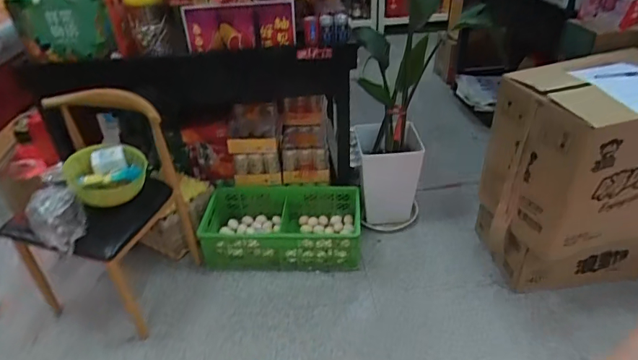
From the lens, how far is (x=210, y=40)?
1399 mm

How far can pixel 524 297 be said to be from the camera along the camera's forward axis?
1.58m

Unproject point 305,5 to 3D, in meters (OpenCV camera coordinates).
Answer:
(-0.042, -0.552, 1.396)

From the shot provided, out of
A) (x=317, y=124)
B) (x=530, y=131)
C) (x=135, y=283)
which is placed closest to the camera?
(x=530, y=131)

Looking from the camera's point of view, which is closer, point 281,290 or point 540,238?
point 540,238

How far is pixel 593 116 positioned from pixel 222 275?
1.39m

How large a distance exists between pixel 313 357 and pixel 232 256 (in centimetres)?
53.1

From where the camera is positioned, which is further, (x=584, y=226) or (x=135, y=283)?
(x=135, y=283)

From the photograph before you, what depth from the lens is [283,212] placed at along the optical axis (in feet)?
6.38

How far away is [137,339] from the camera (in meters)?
1.52

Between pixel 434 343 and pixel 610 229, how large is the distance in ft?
2.14

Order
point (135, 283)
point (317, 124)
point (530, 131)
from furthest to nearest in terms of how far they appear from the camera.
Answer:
point (317, 124) → point (135, 283) → point (530, 131)

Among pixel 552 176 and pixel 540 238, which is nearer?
pixel 552 176

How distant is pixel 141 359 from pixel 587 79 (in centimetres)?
159.1

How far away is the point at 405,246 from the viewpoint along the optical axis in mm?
1850

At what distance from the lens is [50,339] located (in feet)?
4.78

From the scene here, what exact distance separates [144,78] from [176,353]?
0.97 meters

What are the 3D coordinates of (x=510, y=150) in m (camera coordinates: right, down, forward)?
(0.598, -0.091, 1.376)

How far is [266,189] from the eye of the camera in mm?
1910

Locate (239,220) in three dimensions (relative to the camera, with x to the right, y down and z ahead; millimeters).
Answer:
(-351, 180, 1943)

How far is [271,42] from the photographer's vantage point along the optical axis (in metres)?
1.47

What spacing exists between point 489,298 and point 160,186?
123.6 centimetres

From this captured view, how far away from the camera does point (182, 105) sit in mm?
1758
